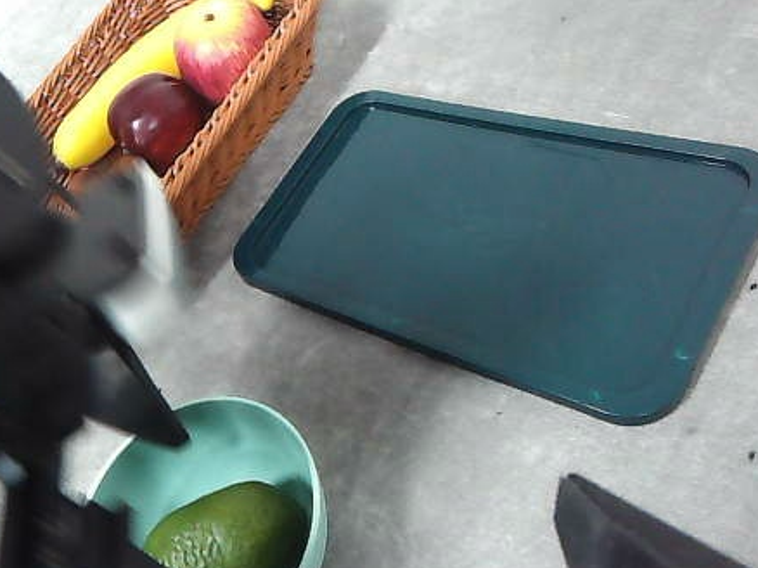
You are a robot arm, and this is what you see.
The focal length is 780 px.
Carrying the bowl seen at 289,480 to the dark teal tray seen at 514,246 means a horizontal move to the right in the frame.
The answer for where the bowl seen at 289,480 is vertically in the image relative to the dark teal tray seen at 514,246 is down.
